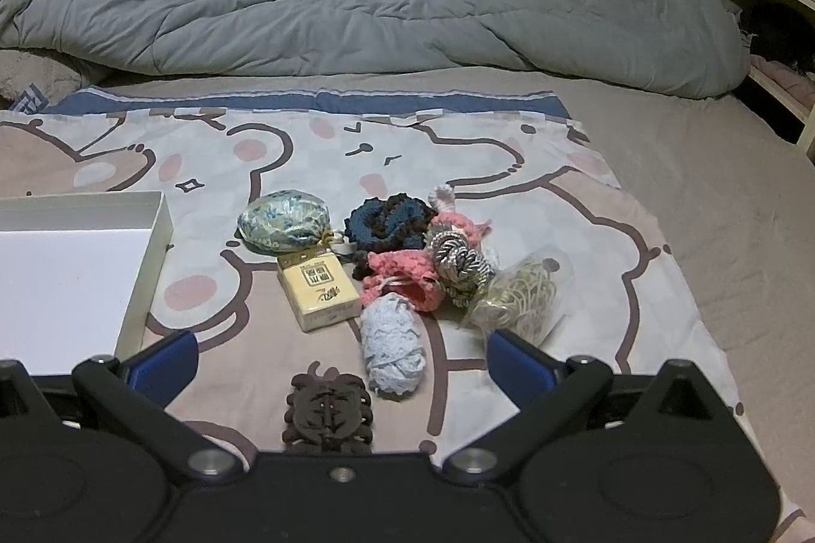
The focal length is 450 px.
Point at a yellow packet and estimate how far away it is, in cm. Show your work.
Position in the image: (319, 292)
Opposite edges: (288, 300), (347, 275)
Size in pixels = √((347 - 288)² + (300 - 275)²) = 64 px
Real size ≈ 5.6 cm
Distance = focal length · real size / size in pixels = 450 · 5.6 / 64 = 39.4 cm
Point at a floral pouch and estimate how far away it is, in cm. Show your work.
Position in the image: (284, 221)
Opposite edges: (236, 229), (329, 214)
Size in pixels = √((329 - 236)² + (229 - 214)²) = 94 px
Real size ≈ 9.4 cm
Distance = focal length · real size / size in pixels = 450 · 9.4 / 94 = 45.0 cm
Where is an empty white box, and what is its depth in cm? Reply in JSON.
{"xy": [24, 280], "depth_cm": 38.8}
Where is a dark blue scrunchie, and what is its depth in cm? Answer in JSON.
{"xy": [388, 220], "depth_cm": 40.4}
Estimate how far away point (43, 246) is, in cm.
42.6
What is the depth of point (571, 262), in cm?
42.6
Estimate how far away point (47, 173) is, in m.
0.53
